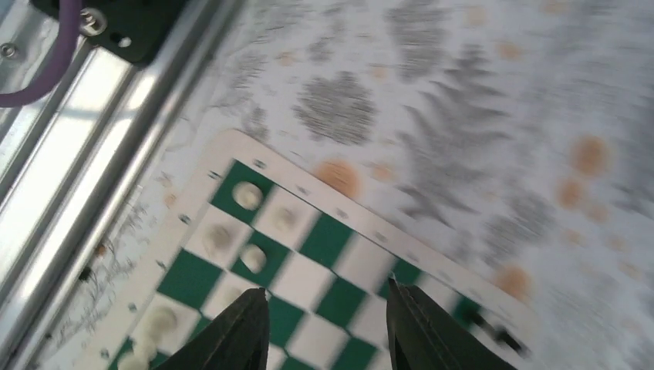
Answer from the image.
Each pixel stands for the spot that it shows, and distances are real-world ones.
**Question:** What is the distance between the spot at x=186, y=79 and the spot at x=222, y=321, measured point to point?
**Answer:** 0.204 meters

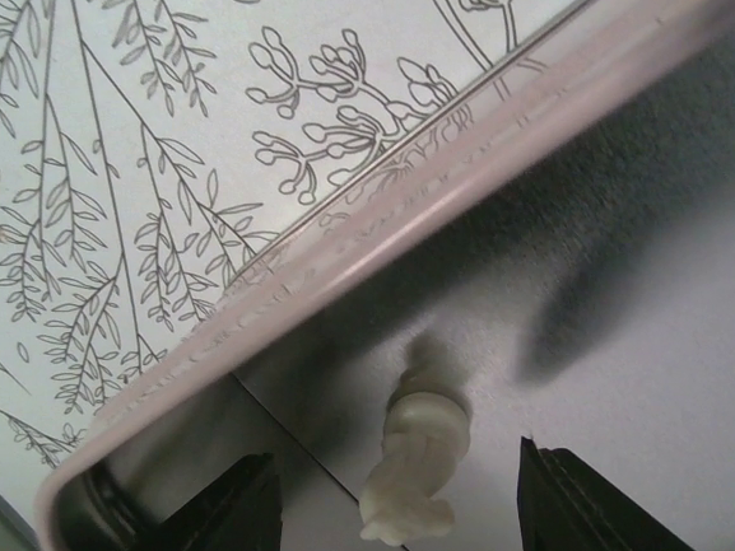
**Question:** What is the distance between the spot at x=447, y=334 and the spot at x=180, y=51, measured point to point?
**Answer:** 0.073 meters

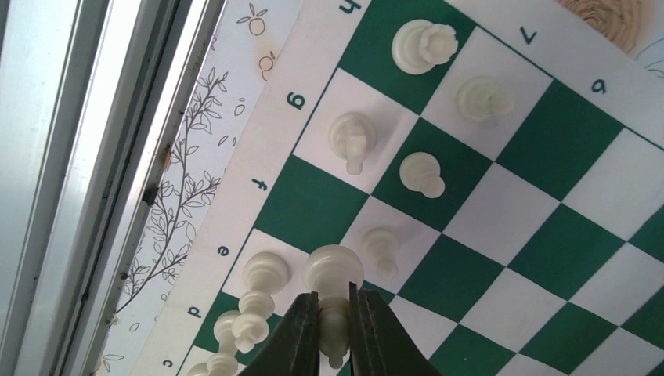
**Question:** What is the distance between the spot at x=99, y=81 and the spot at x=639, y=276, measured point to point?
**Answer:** 0.246 meters

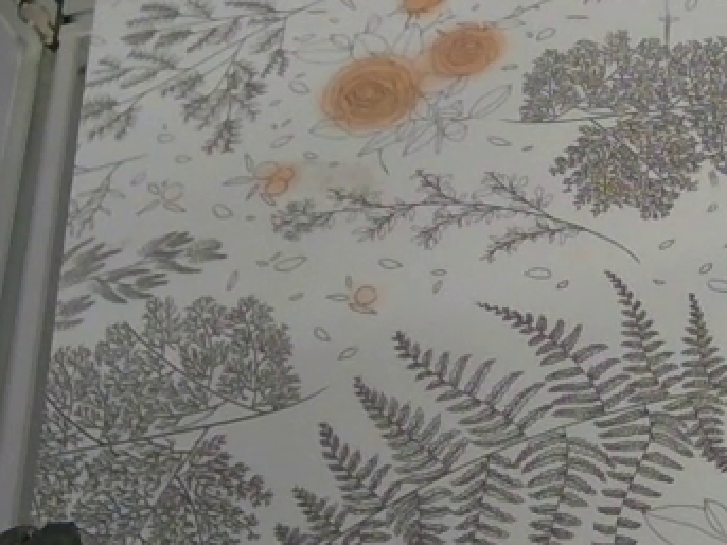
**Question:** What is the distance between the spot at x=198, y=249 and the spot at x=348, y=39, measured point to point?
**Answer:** 0.111 meters

